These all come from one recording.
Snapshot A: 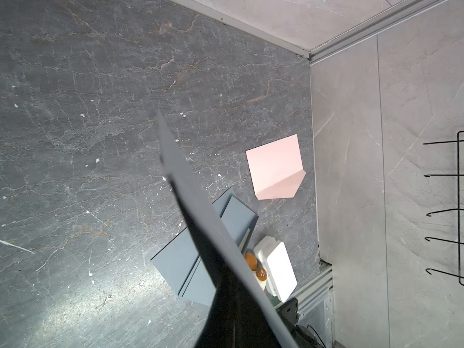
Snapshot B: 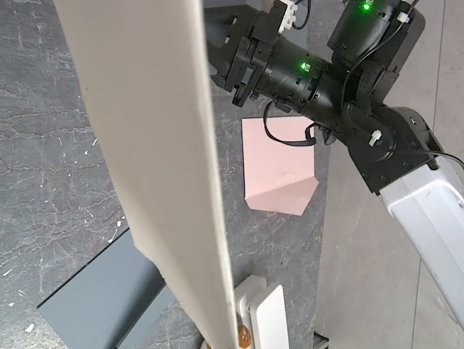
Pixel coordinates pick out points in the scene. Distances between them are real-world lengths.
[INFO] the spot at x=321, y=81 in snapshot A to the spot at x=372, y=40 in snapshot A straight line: 181mm.
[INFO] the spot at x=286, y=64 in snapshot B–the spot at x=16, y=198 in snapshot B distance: 263mm.
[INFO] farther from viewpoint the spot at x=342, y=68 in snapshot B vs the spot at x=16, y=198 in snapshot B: The spot at x=342, y=68 in snapshot B.
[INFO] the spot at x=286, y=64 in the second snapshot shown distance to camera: 327mm.
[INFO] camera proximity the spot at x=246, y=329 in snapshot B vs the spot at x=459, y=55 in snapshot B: The spot at x=246, y=329 in snapshot B.
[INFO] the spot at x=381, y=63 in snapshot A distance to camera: 555mm.
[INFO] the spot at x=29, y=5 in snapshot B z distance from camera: 281mm.
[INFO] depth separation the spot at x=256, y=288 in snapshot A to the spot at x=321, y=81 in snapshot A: 624mm.
